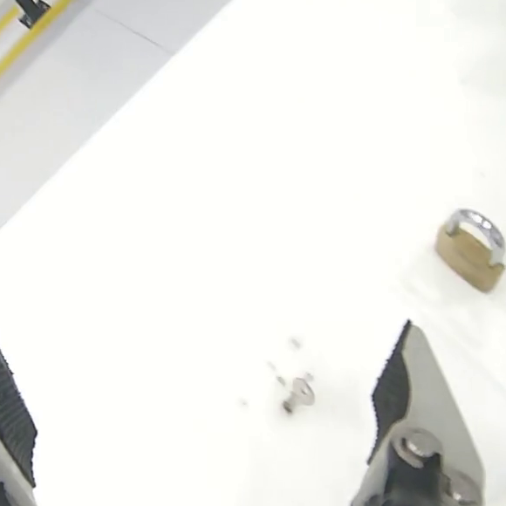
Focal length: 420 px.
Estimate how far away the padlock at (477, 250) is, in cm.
24.3
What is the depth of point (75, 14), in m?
1.639
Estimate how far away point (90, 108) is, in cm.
145.3
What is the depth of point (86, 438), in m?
0.350
